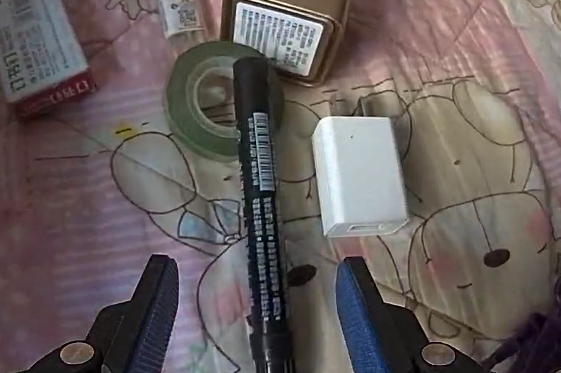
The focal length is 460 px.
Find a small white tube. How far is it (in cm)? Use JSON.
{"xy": [176, 2], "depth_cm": 20.0}
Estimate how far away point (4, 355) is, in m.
0.133
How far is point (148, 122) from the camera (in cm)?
18.0
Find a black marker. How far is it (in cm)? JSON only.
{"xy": [263, 237], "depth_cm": 15.0}
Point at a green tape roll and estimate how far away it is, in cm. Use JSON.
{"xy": [212, 98], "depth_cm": 18.1}
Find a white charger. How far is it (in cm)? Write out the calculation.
Position in the image: (359, 175)
Opposite edges: (316, 181), (401, 170)
Apparent size = sqrt((401 - 316)**2 + (181 - 170)**2) = 86 px
Real size ~ 3.2 cm
Depth = focal length * real size / apparent size = 460 * 3.2 / 86 = 17.1 cm
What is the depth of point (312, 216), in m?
0.172
